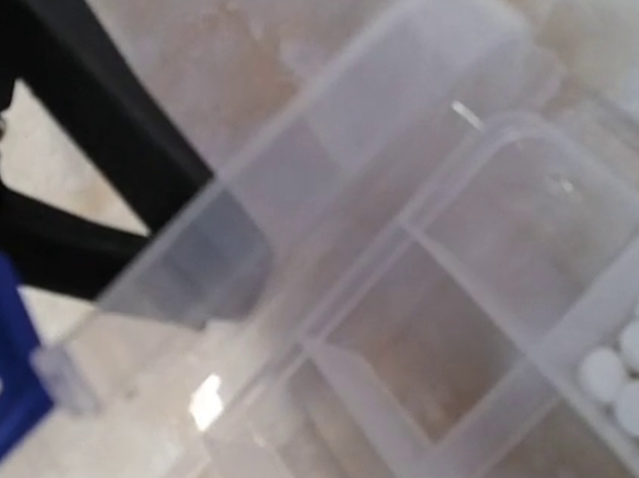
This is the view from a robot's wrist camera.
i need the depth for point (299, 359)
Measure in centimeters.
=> 14.7 centimeters
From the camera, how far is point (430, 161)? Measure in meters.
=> 0.143 meters
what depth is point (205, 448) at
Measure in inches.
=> 6.0 inches
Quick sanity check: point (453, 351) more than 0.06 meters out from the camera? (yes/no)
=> Yes
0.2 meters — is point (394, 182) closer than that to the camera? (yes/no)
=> Yes
